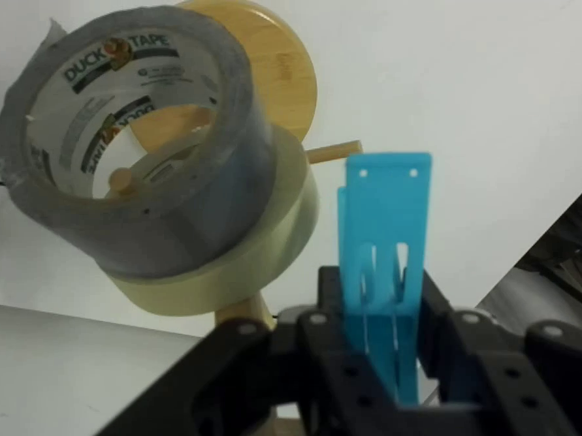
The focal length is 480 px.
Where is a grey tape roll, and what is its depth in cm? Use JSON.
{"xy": [154, 57], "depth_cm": 18.5}
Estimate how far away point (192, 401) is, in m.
0.10
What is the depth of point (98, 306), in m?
0.55
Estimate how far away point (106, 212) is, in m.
0.15
